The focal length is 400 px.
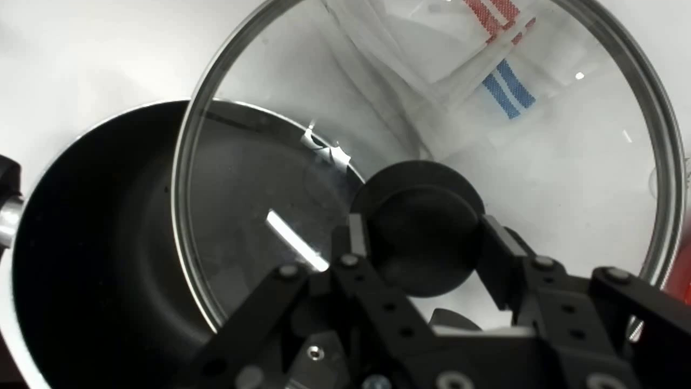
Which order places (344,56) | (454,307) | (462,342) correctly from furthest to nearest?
(454,307) → (344,56) → (462,342)

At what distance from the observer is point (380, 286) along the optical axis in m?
0.108

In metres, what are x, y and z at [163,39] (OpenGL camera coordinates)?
(-0.149, 0.127, -0.323)

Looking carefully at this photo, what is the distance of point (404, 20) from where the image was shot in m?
0.262

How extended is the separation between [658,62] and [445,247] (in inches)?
12.02

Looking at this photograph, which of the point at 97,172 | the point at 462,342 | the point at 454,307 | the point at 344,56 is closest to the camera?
the point at 462,342

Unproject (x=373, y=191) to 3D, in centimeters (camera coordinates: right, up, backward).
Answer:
(1.1, 0.2, -16.7)

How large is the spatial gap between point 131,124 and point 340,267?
0.629 feet

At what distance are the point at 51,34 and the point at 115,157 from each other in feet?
0.452

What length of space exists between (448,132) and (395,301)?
23.5cm

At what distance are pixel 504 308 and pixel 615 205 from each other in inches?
10.83

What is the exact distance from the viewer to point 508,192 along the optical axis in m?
0.341

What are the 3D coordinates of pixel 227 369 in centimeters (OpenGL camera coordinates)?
(-2.6, -3.7, -8.5)

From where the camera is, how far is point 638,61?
18.3 centimetres

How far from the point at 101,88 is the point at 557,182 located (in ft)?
1.291

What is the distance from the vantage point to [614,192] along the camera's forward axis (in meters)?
0.345

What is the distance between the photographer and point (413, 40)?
0.266 meters

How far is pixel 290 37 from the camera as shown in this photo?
0.321 meters

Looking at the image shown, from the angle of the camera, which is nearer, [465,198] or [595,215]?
[465,198]

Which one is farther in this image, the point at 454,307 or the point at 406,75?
the point at 454,307

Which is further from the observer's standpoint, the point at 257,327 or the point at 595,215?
the point at 595,215

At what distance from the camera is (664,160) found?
0.189m

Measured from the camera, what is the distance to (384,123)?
0.330 metres
